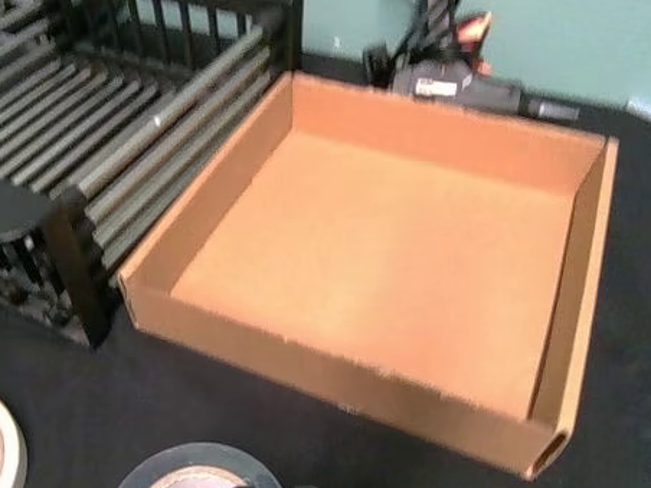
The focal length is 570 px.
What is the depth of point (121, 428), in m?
0.26
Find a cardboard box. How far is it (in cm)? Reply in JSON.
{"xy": [378, 251], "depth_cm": 32.2}
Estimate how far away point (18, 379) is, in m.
0.28
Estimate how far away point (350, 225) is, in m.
0.34
